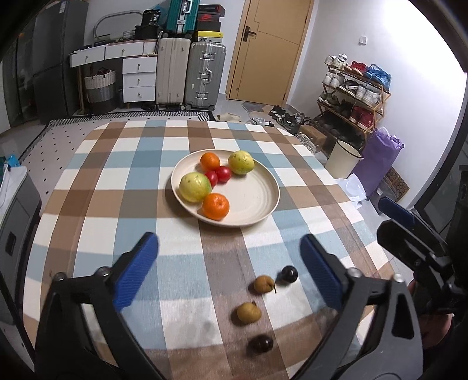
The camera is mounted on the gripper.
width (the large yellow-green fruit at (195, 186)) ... 0.05 m
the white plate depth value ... 0.34 m
